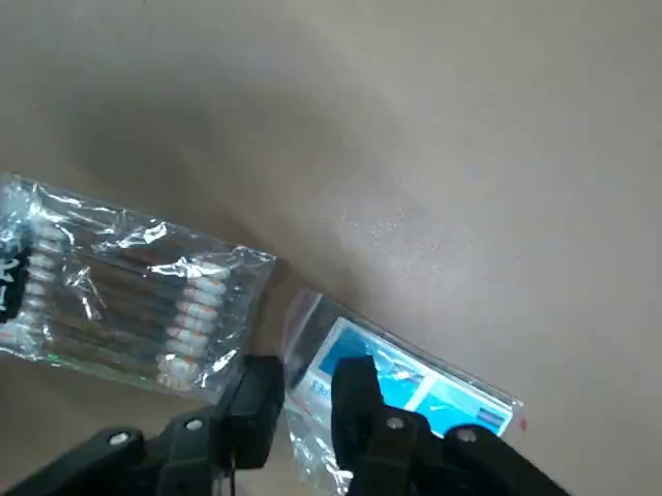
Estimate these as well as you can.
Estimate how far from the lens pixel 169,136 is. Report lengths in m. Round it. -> Approximately 0.16 m
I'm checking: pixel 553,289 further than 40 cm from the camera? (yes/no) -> No
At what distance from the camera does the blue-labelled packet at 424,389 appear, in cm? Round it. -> Approximately 19 cm
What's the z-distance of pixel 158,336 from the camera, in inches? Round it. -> Approximately 7 in
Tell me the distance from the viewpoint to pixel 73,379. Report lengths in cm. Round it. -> Approximately 17 cm
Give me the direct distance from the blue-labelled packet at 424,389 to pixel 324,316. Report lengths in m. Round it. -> Approximately 0.06 m
